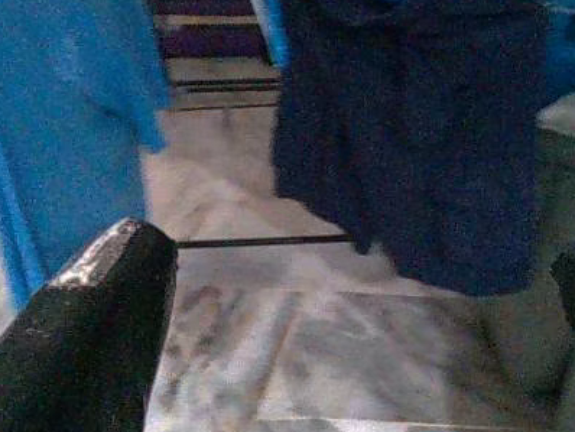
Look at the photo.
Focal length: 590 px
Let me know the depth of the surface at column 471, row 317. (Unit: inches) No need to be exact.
42 inches or so.

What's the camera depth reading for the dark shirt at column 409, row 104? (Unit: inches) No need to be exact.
Approximately 24 inches.

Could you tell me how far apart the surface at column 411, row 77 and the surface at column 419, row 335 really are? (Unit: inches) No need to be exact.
Around 23 inches.

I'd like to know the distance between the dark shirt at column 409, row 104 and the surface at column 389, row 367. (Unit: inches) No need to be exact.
Roughly 21 inches in a straight line.

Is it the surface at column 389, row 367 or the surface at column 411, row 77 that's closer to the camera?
the surface at column 411, row 77

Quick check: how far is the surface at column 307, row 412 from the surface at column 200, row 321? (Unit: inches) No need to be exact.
Around 11 inches.

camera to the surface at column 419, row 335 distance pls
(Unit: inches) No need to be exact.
It's roughly 41 inches from the lens.

